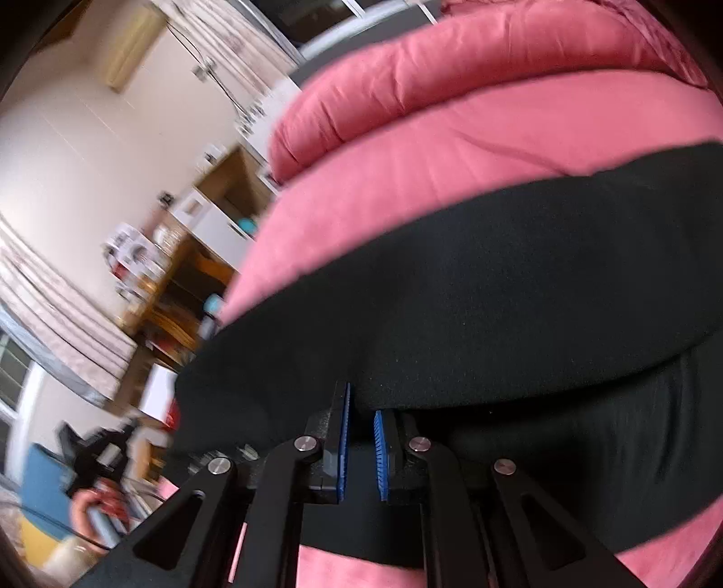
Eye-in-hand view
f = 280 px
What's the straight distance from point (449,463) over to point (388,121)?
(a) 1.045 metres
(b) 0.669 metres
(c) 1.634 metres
b
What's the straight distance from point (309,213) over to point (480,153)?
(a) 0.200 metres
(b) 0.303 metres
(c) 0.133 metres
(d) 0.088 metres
b
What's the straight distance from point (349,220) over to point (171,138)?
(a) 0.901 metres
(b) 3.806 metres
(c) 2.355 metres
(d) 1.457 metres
c
